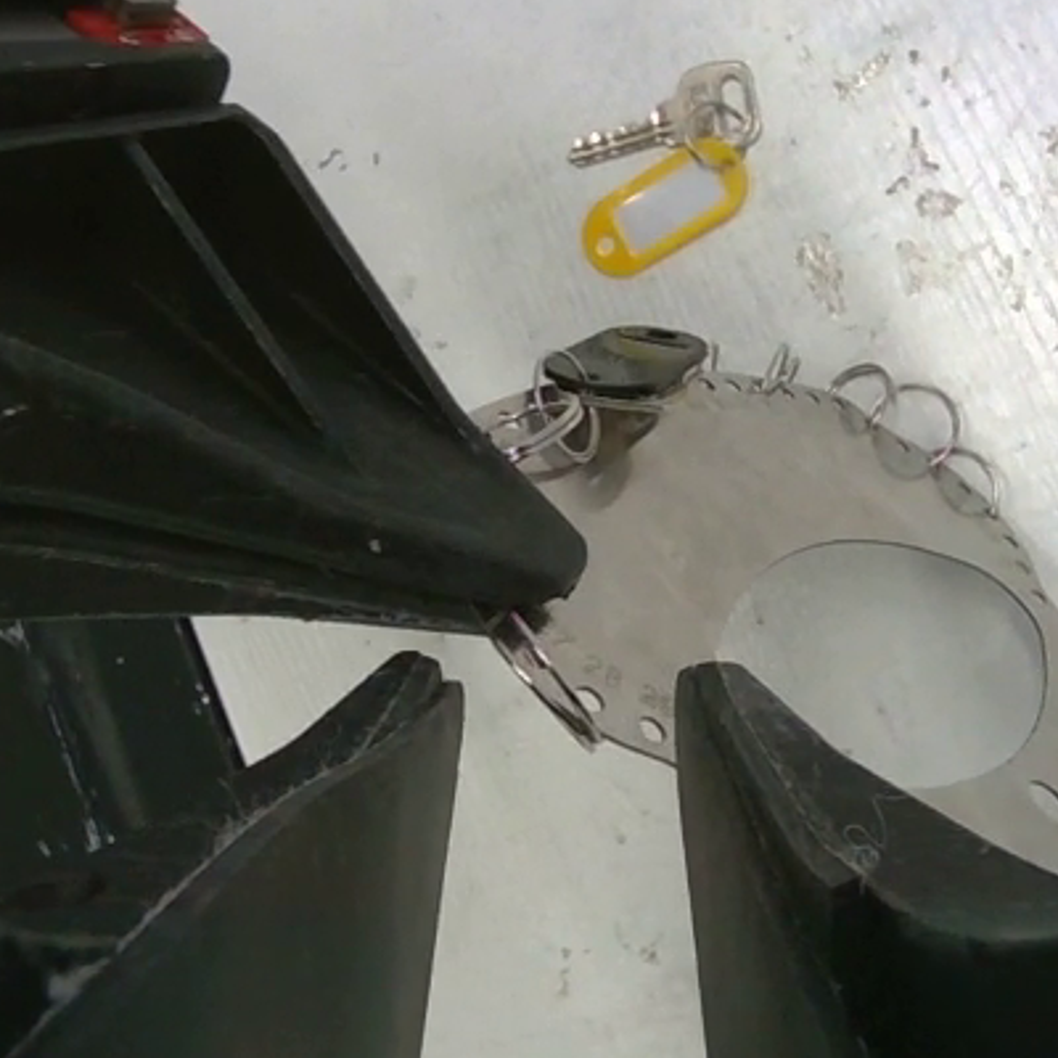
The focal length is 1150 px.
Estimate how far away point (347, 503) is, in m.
0.137
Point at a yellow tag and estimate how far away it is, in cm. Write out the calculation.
Location: (681, 199)
Edge pixels: (588, 256), (741, 160)
Size in the image = √((741 − 588)² + (256 − 160)²) = 181 px
Real size ≈ 4.8 cm
Distance = focal length × real size / size in the image = 1150 × 4.8 / 181 = 30.5 cm
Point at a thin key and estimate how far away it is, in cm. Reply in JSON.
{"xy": [696, 115], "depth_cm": 30.7}
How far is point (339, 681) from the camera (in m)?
0.356
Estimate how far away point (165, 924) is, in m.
0.062
